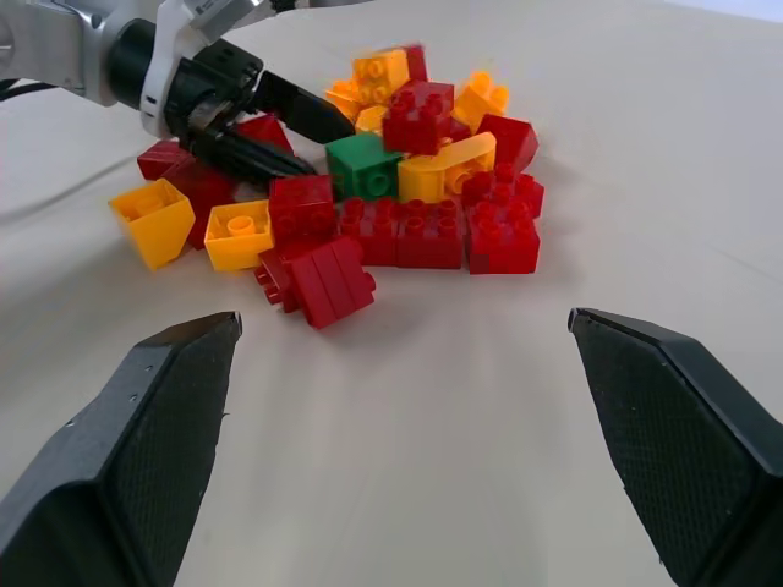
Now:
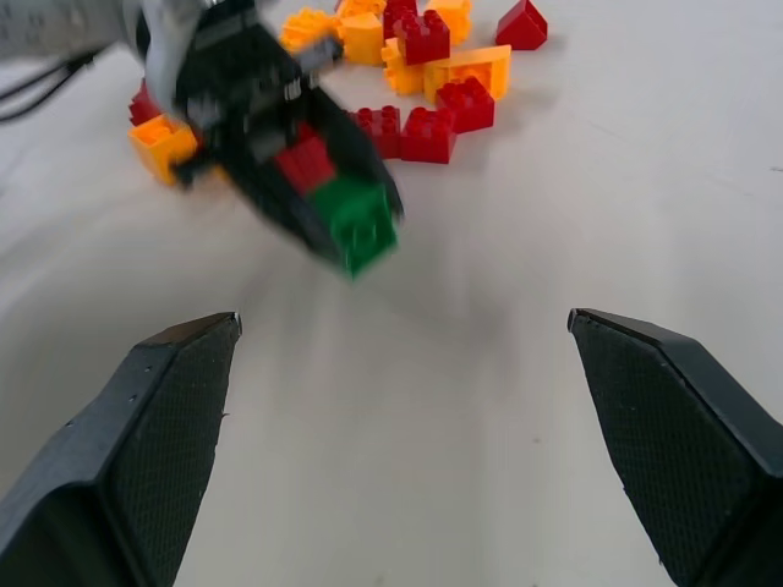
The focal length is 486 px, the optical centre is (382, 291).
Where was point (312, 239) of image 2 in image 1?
moved
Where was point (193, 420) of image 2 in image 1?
on the gripper
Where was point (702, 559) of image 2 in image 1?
on the gripper
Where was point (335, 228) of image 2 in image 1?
moved
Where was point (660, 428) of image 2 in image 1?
on the gripper
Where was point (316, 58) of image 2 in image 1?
moved
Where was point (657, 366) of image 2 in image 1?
on the gripper
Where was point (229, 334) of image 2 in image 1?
on the gripper
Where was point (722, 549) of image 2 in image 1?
on the gripper
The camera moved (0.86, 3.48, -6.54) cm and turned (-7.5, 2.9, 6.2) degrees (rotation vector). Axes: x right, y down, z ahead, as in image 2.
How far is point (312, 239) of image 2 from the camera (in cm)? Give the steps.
In image 1: it moved, so can't triangulate
Depth by eye ≈ 19.5 cm
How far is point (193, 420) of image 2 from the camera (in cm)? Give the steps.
In image 1: it moves with the camera, so can't triangulate
Depth by eye ≈ 7.7 cm
